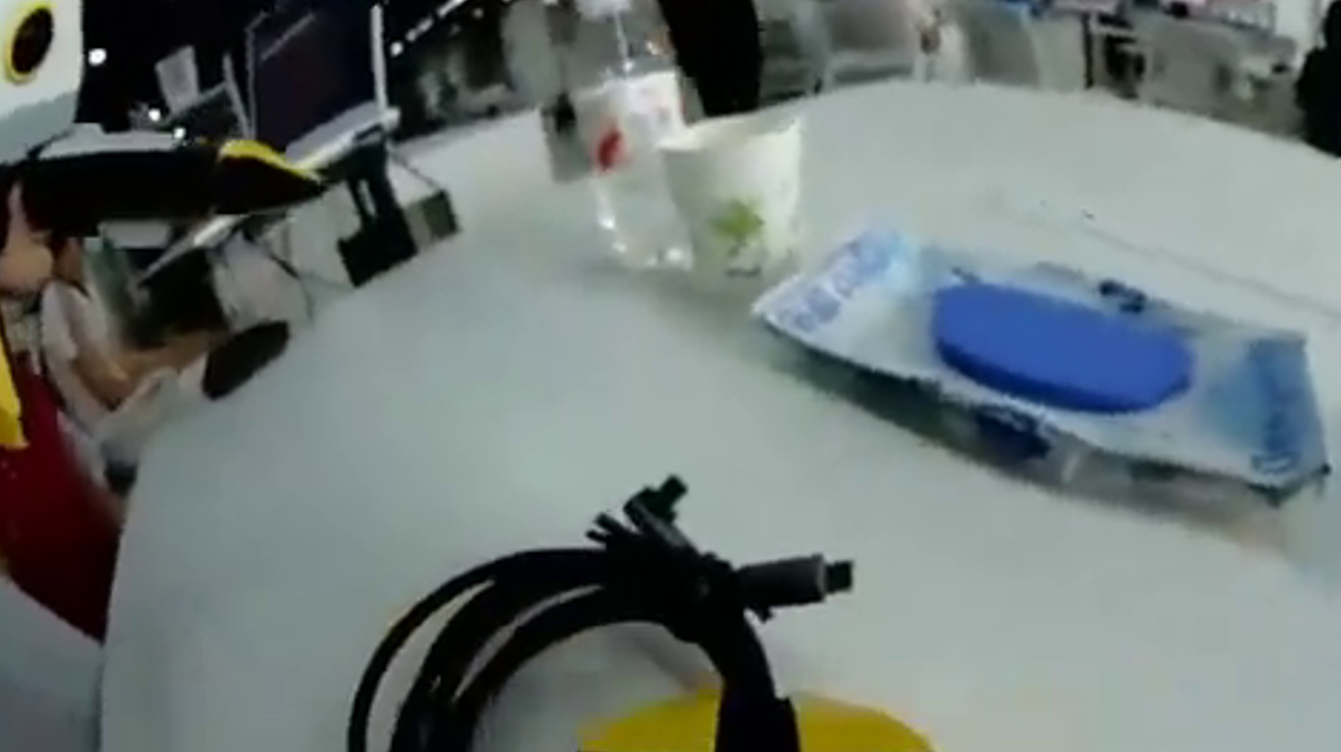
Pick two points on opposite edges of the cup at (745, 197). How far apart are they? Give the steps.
Physical size ≈ 5.7 cm
Endpoints: (673, 197), (799, 197)
Size in the image = 799 - 673 = 126 px
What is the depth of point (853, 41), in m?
2.318
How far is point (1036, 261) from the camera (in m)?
0.273
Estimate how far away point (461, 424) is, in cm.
24.8
